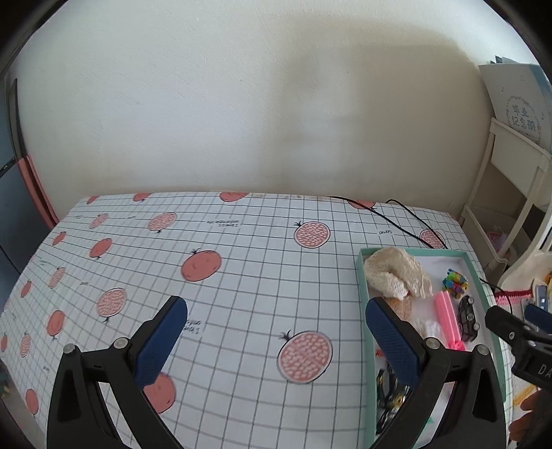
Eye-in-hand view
- camera to the tablecloth located at (242, 276) longer than camera to the spot at (375, 216)? (Y/N)
- N
- Which one's further back, the tray located at (361, 276) or the spot at (236, 368)? Use a full sentence.
- Between the tray located at (361, 276) and the spot at (236, 368), the object deeper in the scene is the tray located at (361, 276).
- Roughly how far is the tablecloth located at (242, 276) from the tray located at (361, 276) in the actual scene? Use a full sentence.
- Between the tablecloth located at (242, 276) and the tray located at (361, 276), the distance is 177 millimetres.
- If I'm looking through this camera, how far away is the spot at (131, 127)? Use a full sentence.
- By my estimate, the spot at (131, 127) is 467 millimetres from the camera.
- From where this photo was taken, how far away is the spot at (201, 214)? Use a full sentence.
- From the lens, the spot at (201, 214) is about 436 millimetres away.
- Is it more than 110 millimetres from the camera to the spot at (251, 381)? (Y/N)
- Y
- Distance, the spot at (201, 214) to the spot at (233, 383)? Use a full sentence.
- Measured point to point, the spot at (201, 214) and the spot at (233, 383) are 340 millimetres apart.
- How far does the spot at (375, 216) sit from the spot at (209, 407)? Use a full sentence.
- The vector from the spot at (209, 407) to the spot at (375, 216) has a length of 439 millimetres.
